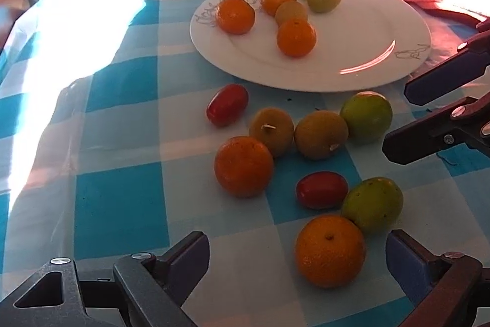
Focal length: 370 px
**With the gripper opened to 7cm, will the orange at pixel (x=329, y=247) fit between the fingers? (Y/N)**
Y.

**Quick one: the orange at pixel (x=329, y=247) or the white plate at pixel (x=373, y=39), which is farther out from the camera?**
white plate

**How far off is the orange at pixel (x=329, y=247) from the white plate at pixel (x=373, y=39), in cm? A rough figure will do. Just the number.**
20

